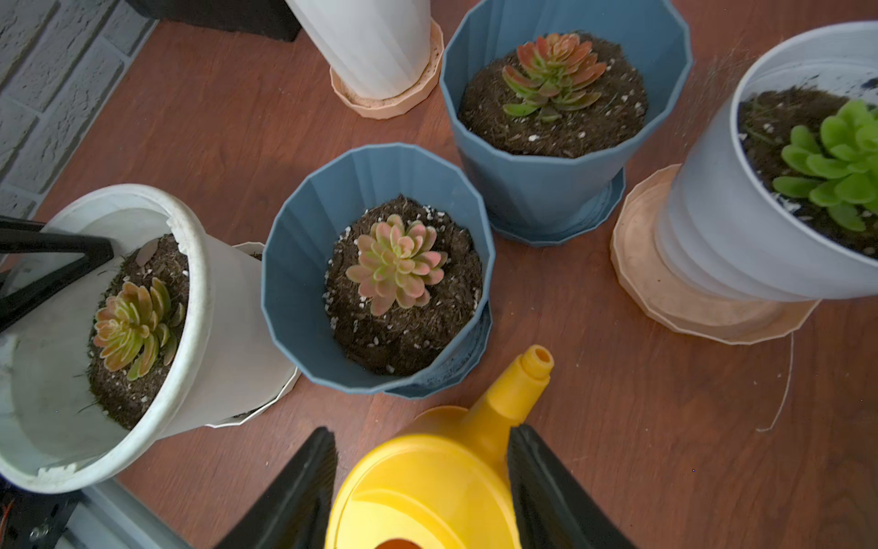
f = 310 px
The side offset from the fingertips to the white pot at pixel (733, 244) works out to 16.5 cm to the right.
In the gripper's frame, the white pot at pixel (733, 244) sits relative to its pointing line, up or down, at 2.5 cm up.
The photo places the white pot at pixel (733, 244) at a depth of 16.5 cm.
